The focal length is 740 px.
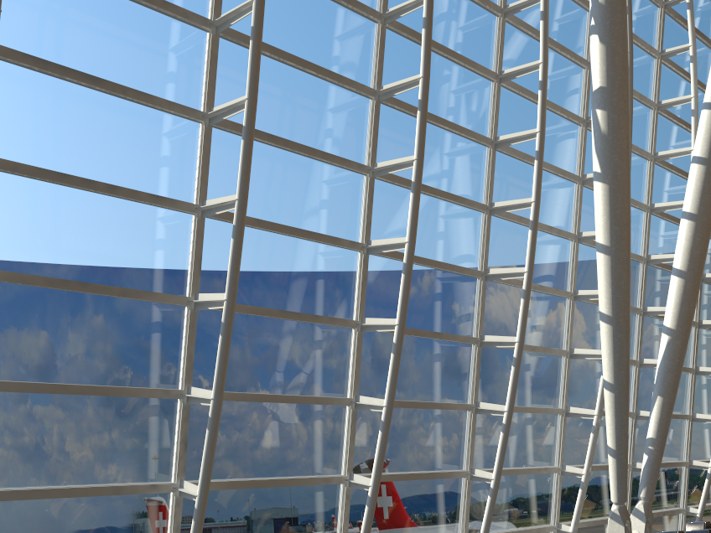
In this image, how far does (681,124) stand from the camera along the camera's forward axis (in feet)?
57.7

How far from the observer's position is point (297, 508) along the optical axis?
9.75 m

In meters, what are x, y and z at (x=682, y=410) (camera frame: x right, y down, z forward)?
(7.72, 3.39, 17.30)

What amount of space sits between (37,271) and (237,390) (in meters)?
2.82

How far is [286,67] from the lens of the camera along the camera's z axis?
10127 mm

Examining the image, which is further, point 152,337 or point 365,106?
point 365,106

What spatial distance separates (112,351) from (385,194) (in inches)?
189

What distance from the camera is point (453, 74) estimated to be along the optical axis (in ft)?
40.6

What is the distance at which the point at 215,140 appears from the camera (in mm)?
9330

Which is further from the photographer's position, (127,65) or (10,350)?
(127,65)

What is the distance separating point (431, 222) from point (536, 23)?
465 cm

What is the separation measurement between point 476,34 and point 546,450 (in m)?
7.44

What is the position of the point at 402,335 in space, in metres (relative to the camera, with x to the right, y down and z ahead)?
(0.63, 0.93, 9.96)

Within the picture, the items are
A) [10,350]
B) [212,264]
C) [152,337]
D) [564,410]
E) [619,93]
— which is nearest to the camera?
[10,350]

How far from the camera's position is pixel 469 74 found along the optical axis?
1263 cm

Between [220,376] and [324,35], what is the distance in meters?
5.10

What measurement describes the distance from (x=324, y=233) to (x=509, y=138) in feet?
13.1

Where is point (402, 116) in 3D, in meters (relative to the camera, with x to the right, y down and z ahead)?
(0.71, -2.22, 11.54)

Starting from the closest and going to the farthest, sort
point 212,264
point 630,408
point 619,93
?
point 212,264 → point 619,93 → point 630,408

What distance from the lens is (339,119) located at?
35.1ft

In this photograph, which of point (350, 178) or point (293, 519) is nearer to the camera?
point (293, 519)

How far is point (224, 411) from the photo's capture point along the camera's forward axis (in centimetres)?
911

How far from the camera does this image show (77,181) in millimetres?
8054
